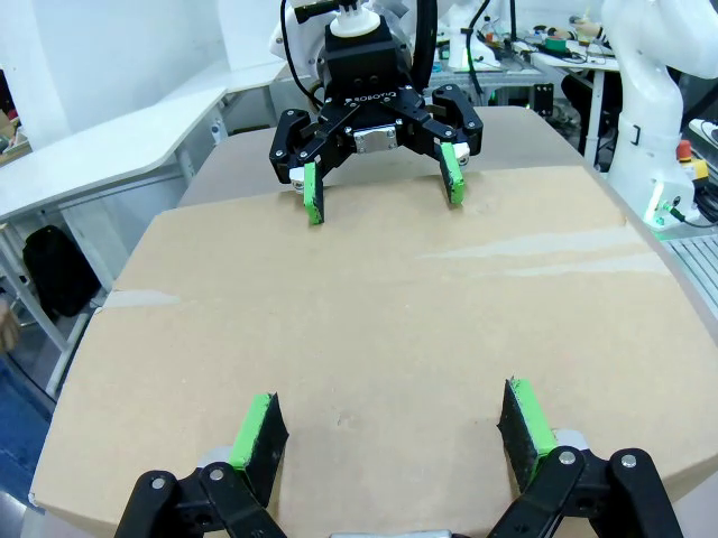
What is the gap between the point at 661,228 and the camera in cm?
56.6

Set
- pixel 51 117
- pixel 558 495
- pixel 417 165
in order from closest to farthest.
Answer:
pixel 558 495
pixel 417 165
pixel 51 117

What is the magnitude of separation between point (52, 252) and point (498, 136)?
1.97 m

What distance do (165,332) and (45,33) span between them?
1.68 m

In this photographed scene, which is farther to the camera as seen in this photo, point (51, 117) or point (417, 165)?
point (51, 117)

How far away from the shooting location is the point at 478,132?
0.853ft

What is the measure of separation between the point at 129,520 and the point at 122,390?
114 millimetres

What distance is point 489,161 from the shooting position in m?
0.52

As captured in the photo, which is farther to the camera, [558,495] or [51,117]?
[51,117]

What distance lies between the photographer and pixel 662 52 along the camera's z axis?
1.396ft

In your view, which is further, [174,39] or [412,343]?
[174,39]

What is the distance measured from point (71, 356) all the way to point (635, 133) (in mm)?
2106

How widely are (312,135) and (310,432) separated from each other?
0.22 m

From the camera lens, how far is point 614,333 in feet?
0.54

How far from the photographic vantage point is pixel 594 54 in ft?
4.65

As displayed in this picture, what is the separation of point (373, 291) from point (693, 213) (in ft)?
2.41

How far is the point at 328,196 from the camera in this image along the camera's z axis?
0.29 m

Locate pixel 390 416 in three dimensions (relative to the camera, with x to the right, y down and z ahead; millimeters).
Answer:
(12, 53, 147)

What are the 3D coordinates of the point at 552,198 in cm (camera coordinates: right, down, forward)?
(13.3, -5.2, 25.5)

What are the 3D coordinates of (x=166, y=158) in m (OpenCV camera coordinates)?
(-0.391, -0.237, 0.743)

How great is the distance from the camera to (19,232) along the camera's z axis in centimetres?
168.1

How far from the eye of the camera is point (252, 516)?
0.248 feet

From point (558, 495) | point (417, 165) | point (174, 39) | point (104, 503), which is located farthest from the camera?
point (174, 39)
